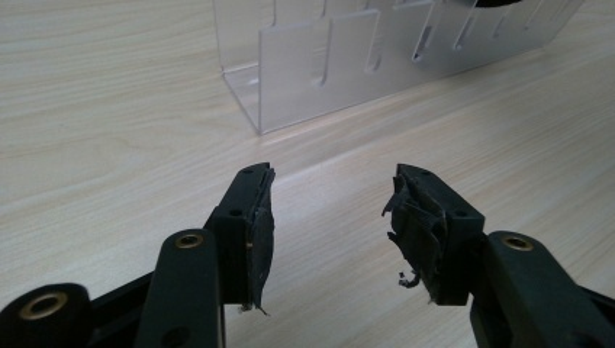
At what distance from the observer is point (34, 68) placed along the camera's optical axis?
213 millimetres

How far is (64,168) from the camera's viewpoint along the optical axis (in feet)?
0.560

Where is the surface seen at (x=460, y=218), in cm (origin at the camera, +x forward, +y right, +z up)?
(7.4, 3.6, -1.0)

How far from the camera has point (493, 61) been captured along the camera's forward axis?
0.905 ft

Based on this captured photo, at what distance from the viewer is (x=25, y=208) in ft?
0.511

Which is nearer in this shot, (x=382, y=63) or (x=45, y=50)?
(x=382, y=63)

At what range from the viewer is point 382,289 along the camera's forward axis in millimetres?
153

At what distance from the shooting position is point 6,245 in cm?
14.4

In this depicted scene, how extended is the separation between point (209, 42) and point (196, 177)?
0.131m

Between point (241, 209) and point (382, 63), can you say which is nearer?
point (241, 209)

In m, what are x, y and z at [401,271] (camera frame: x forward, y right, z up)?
(0.159, 0.047, -0.049)

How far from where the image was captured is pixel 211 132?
19.7 centimetres

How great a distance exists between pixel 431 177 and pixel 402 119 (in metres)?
0.137

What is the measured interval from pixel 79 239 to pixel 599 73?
16.54 inches

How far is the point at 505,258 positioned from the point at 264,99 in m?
0.139

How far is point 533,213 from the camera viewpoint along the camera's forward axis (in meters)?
0.189

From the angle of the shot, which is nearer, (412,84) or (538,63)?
(412,84)
